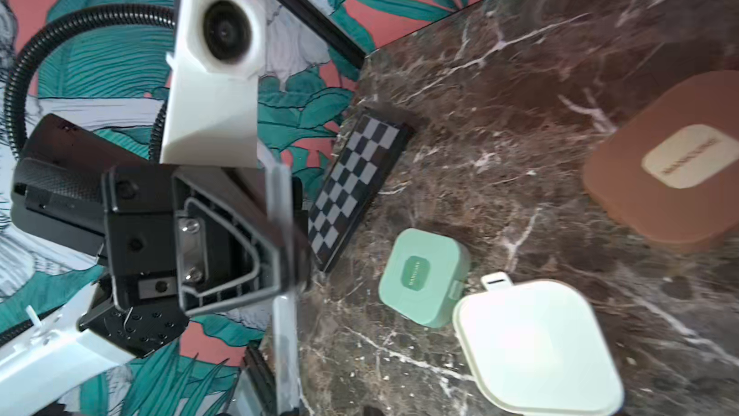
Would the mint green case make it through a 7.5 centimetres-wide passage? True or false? False
